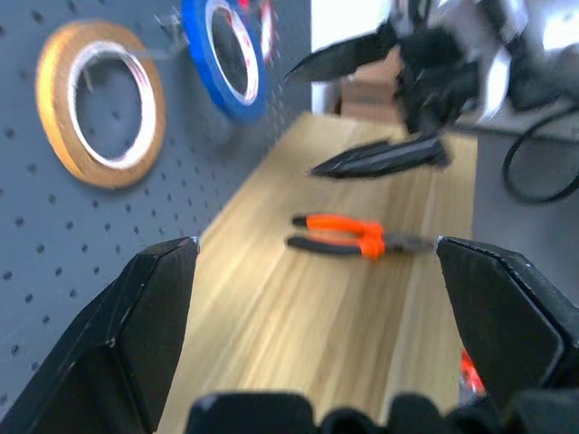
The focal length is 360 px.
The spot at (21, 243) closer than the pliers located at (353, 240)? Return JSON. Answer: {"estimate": true}
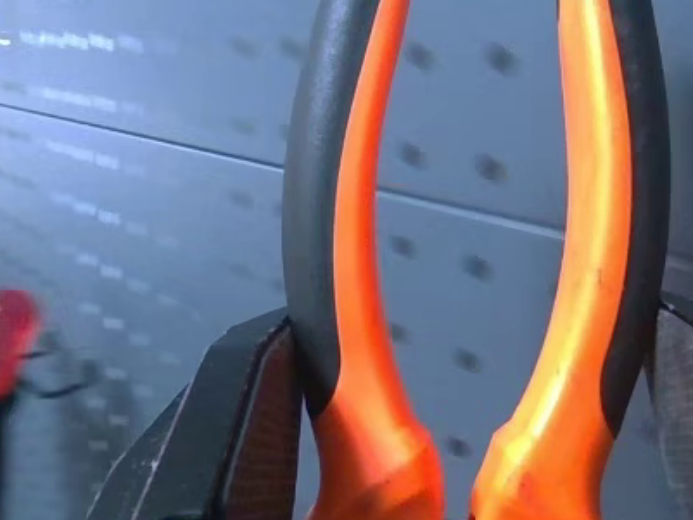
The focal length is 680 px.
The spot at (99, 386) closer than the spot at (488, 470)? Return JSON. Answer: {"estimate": false}
